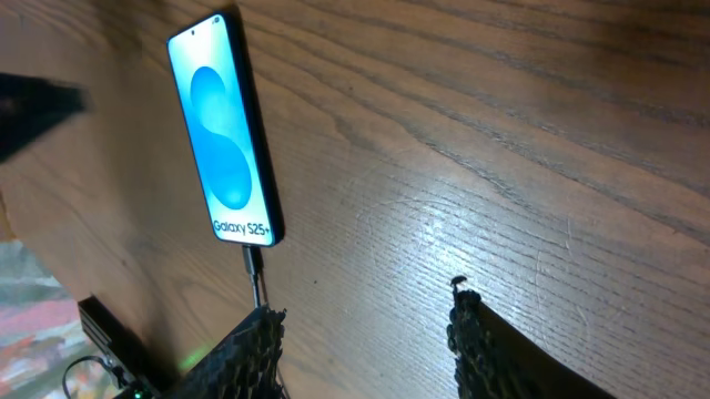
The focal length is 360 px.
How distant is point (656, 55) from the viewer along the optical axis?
12.2 cm

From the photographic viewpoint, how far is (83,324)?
21.48 inches

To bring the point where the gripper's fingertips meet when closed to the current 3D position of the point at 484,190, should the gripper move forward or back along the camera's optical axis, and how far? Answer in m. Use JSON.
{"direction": "forward", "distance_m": 0.073}

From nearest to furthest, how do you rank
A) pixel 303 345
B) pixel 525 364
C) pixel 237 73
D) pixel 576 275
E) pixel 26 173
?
pixel 525 364
pixel 576 275
pixel 237 73
pixel 303 345
pixel 26 173

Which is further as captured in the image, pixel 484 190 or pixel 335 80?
pixel 335 80

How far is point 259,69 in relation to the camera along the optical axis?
226 millimetres

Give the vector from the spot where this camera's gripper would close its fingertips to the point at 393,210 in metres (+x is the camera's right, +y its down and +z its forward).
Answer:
(0.023, -0.028, 0.104)

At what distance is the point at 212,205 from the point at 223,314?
0.12 meters

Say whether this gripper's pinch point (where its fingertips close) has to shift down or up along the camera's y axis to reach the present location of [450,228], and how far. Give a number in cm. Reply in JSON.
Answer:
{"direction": "up", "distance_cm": 1.9}

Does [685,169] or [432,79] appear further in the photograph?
[432,79]

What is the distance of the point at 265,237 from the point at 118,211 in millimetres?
256

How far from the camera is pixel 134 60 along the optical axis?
0.990 feet

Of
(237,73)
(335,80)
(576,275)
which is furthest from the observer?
(237,73)

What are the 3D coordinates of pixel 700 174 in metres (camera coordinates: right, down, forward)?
(0.121, -0.008, 0.124)

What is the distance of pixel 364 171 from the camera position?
7.96 inches

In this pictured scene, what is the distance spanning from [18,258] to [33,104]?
31.32 inches

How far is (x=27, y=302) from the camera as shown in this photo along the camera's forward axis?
83.0 centimetres

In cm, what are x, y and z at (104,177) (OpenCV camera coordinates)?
(-27.8, -2.3, 40.3)

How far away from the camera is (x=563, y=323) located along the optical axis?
164 mm

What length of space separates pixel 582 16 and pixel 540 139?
46mm

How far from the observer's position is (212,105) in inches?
9.73

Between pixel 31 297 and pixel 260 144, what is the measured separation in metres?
0.95

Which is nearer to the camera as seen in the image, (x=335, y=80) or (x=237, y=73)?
(x=335, y=80)

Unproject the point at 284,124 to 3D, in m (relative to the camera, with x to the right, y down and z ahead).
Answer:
(-0.042, -0.046, 0.226)

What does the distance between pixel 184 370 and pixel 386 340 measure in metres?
0.32

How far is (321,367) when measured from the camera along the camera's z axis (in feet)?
0.90

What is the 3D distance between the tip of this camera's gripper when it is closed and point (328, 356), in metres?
0.19
